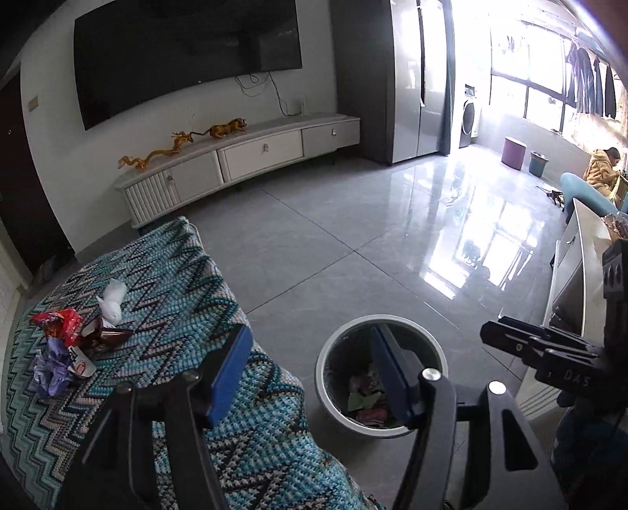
Question: in the picture how much farther away the surface at x=335, y=172 is than the surface at x=350, y=411
Measure in m.
Answer: 1.22

Question: Find the long low white cabinet and give the pixel. If it isn't there, say "skip".
Answer: x=243, y=161

Question: What distance is the teal zigzag cloth near x=176, y=282 from the camera at? Measure in m. If it isn't there, say "skip".
Answer: 0.28

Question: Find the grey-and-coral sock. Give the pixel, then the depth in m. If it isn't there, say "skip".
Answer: skip

